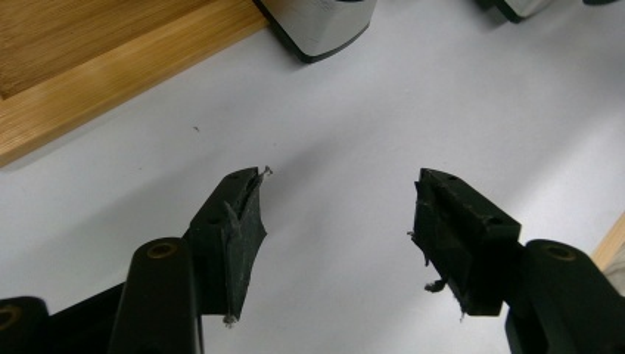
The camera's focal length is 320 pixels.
sensor-to-spot at (357, 254) distance:
6.8 in.
Distance (the spot at (179, 179), the spot at (320, 92)):
3.5 in.
sensor-to-spot at (267, 109) distance:
6.8 in.
